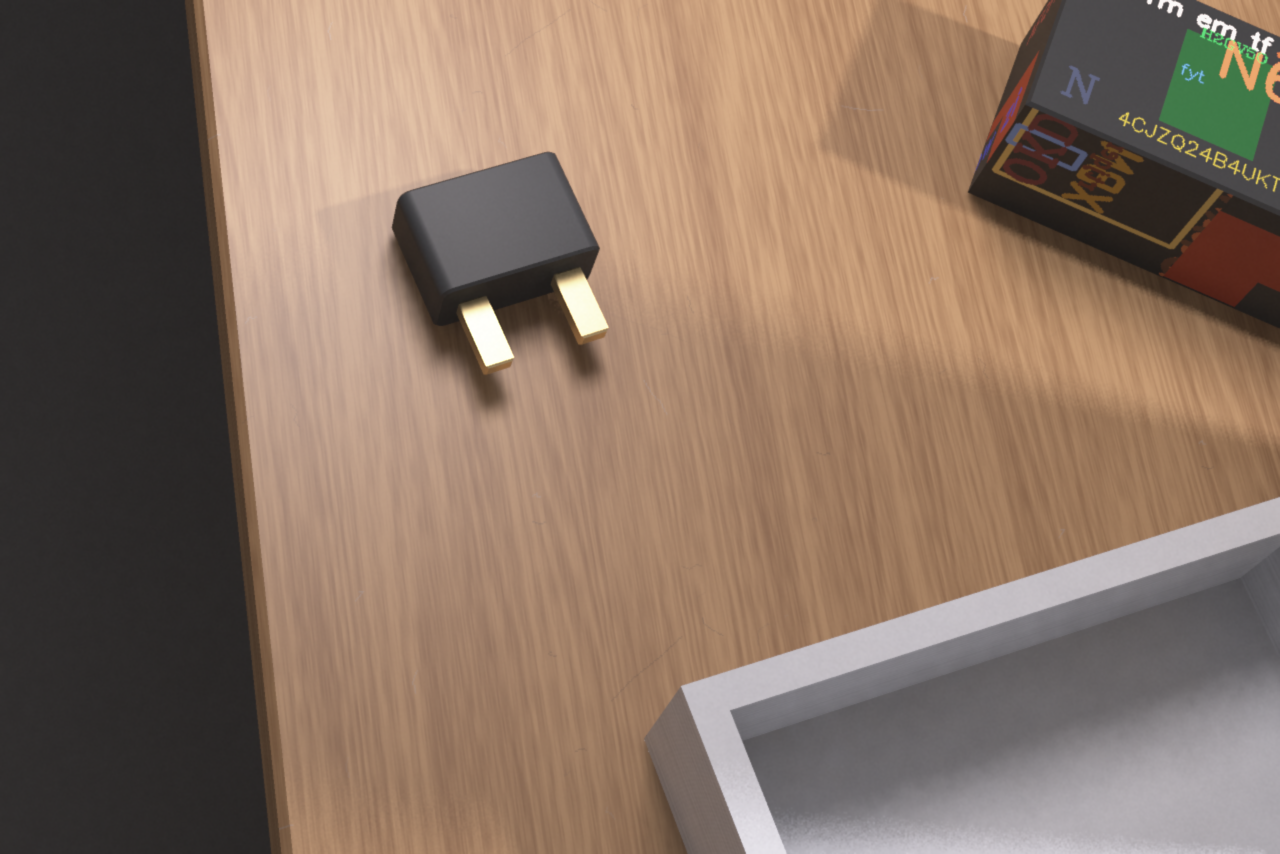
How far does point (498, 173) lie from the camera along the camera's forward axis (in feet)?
1.56

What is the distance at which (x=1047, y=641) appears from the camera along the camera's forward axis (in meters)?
0.47

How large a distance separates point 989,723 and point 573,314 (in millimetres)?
122

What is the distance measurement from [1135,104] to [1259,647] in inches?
4.77

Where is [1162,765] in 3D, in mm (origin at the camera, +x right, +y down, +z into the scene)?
(109, 71, 466)

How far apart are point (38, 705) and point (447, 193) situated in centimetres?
70.7

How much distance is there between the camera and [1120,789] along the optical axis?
46.2 cm

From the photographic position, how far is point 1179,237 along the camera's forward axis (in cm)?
50.5

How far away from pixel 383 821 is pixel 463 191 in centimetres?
13.3

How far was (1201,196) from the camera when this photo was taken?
490mm

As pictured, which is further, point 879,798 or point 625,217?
point 625,217

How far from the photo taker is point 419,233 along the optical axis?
0.47 metres

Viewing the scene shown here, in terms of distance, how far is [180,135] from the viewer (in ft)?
4.10

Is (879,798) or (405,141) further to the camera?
(405,141)

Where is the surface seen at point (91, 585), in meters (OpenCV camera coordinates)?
(-0.278, 0.080, 1.134)

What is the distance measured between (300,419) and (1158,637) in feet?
0.62

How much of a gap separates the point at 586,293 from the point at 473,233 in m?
0.03

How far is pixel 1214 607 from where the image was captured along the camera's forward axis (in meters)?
0.48

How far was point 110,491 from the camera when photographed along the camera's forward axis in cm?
115.6

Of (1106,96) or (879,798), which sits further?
(1106,96)

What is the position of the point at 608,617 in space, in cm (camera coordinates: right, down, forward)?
(-0.6, 3.9, 45.9)
